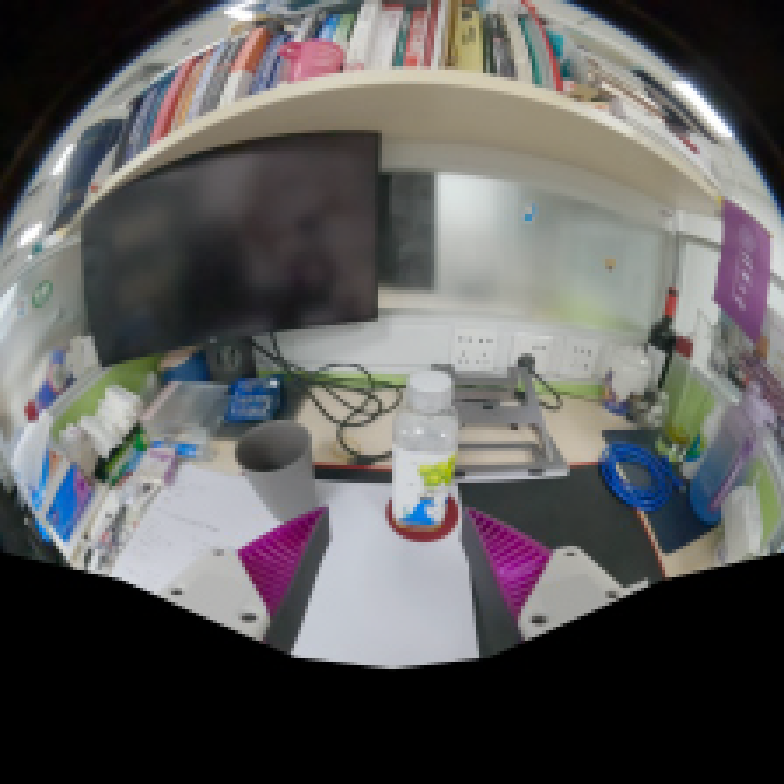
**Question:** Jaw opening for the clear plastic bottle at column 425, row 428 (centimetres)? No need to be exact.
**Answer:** I'd estimate 5 cm.

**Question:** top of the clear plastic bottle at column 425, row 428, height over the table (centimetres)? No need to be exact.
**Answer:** It reaches 18 cm.

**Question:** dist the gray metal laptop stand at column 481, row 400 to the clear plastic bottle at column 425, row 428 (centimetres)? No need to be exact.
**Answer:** Estimated: 31 cm.

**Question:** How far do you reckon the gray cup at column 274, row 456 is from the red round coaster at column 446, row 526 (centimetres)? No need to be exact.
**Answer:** Around 22 cm, point to point.

